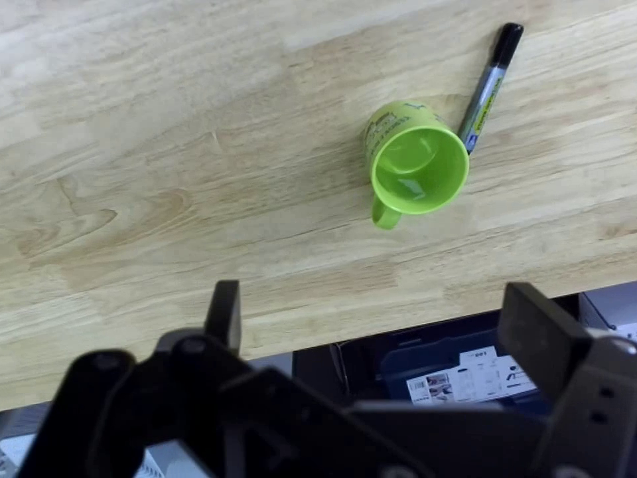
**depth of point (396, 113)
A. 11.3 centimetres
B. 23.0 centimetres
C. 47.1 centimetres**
C

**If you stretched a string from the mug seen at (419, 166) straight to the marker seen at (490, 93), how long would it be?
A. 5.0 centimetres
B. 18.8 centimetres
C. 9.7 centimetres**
C

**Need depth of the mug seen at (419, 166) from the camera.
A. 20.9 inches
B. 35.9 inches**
A

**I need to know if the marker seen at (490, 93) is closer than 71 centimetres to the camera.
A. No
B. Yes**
B

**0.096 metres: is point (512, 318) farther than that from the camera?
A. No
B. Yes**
B

